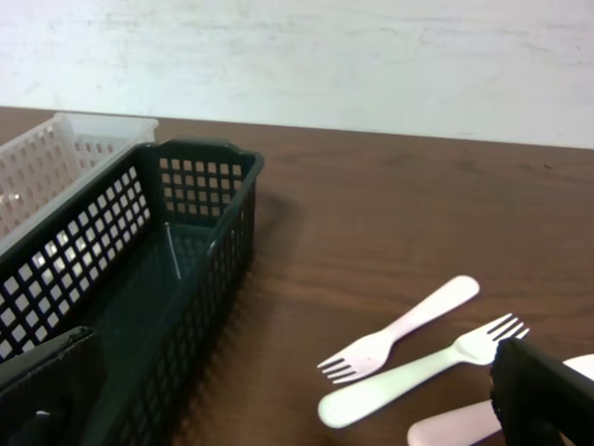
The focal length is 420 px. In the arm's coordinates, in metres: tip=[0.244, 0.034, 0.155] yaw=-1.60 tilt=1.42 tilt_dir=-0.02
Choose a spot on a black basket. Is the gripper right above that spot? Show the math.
Black basket: at (147, 293)
Spot straight below the gripper: below the picture
Error right in the picture ≈ -0.133 m
Error up in the picture ≈ 0.187 m
Picture right, in the arm's axes = (cos(yaw), sin(yaw)) = (cos(-1.60), sin(-1.60)) = (-0.029, -1.000)
Picture up, in the arm's axes = (-sin(yaw), cos(yaw)) = (1.000, -0.029)
Move = error right * picture right + error up * picture up = -0.133 * (-0.029, -1.000) + 0.187 * (1.000, -0.029) = (0.191, 0.128) m
Target = tip + move = (0.244, 0.034) + (0.191, 0.128) = (0.435, 0.162) m
Length of the move = sqrt(0.191^2 + 0.128^2) = 0.230 m
Lined up (within 0.02 m)? 0.230 >= 0.02, so no
